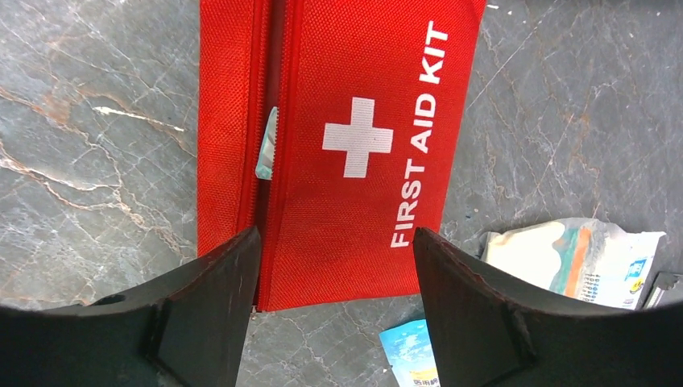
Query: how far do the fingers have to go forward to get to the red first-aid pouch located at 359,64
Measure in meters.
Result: Around 0.056 meters forward.
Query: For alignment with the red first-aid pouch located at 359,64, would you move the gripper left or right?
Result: Right, as far as I can tell.
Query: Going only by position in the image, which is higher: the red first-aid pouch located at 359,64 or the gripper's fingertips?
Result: The red first-aid pouch located at 359,64 is higher in the image.
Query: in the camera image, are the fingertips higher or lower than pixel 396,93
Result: In the camera image, the fingertips appear lower than pixel 396,93.
